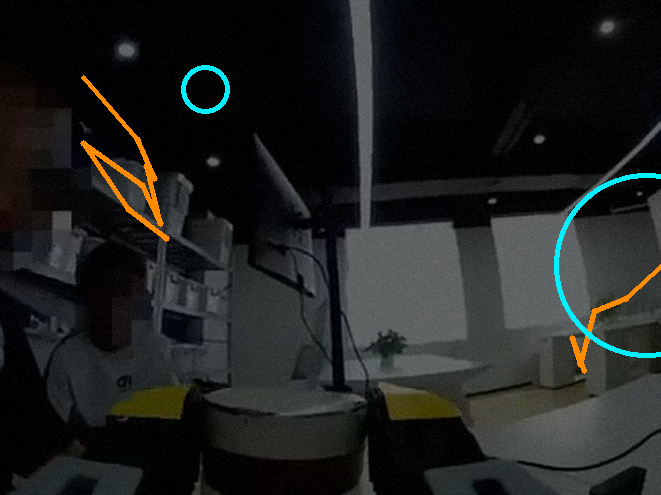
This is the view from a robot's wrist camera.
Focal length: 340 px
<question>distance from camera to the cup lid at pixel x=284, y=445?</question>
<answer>Around 0.08 m.</answer>
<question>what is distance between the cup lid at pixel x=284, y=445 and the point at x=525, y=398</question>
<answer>Around 4.43 m.</answer>
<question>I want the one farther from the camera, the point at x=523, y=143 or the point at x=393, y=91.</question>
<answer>The point at x=523, y=143.</answer>
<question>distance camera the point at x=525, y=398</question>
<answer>Around 3.36 m.</answer>
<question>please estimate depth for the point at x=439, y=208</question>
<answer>Around 5.00 m.</answer>
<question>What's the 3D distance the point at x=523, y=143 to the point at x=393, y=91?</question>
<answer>Around 1.88 m.</answer>
